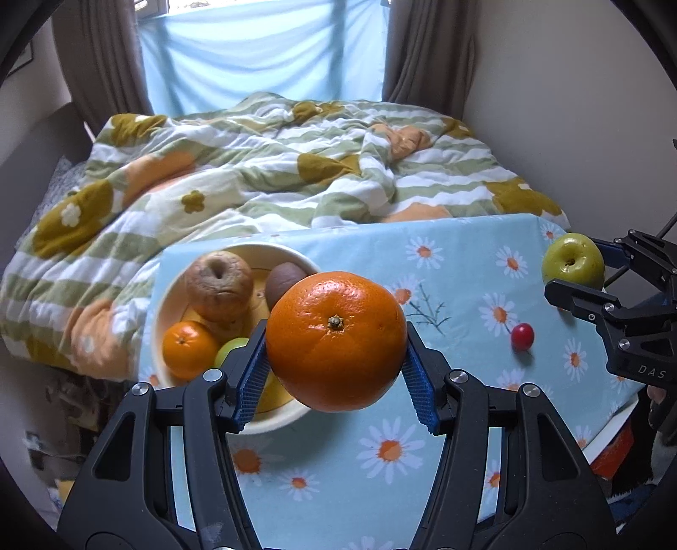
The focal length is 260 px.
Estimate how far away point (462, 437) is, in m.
0.049
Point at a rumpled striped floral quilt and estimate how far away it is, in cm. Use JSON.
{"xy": [275, 169], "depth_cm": 66.2}
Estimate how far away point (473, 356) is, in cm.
24.5
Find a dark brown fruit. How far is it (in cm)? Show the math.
Pixel: (284, 277)
Opposite edges: (265, 296), (297, 265)
Size in the image = sqrt((297 - 265)^2 + (296 - 265)^2) = 45 px
Actual size ≈ 4.5 cm
Distance from the camera = focal length * actual size / size in the image = 260 * 4.5 / 45 = 26.0 cm
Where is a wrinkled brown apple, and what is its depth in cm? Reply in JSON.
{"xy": [220, 285], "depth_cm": 21.5}
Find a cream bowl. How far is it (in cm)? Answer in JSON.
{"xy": [169, 296], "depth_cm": 23.8}
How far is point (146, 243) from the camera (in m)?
0.525
